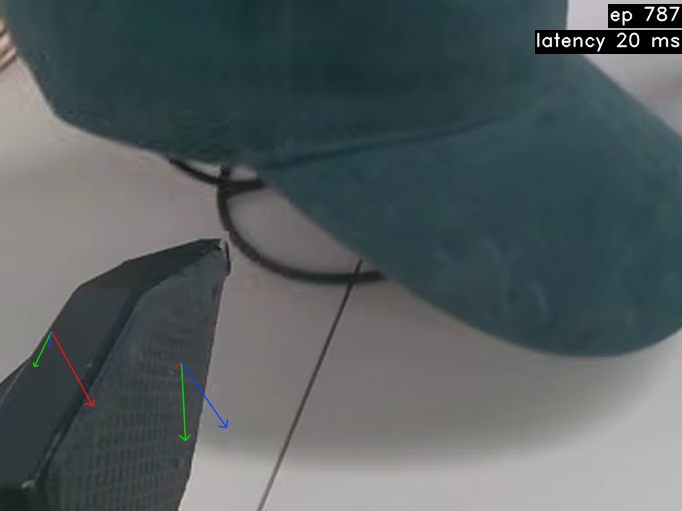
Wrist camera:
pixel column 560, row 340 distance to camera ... 18.8 cm
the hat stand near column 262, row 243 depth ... 27.4 cm
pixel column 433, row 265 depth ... 18.2 cm
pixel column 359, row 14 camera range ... 15.6 cm
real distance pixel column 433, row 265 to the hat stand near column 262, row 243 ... 10.5 cm
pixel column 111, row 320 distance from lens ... 7.4 cm
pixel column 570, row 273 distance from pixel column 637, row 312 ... 2.2 cm
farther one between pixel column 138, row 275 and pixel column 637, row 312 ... Pixel column 637, row 312
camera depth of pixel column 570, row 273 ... 18.7 cm
